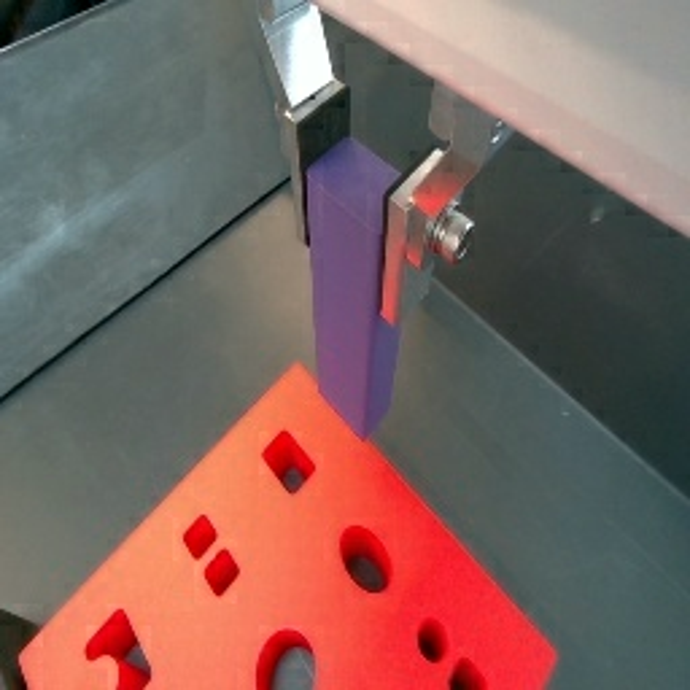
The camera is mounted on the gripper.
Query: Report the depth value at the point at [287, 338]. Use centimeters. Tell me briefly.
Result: It's about 41.3 centimetres away.
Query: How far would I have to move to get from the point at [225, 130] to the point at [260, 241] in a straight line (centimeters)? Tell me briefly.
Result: Roughly 10.8 centimetres in a straight line.
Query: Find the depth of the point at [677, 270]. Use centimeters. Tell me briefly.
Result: 28.3 centimetres.
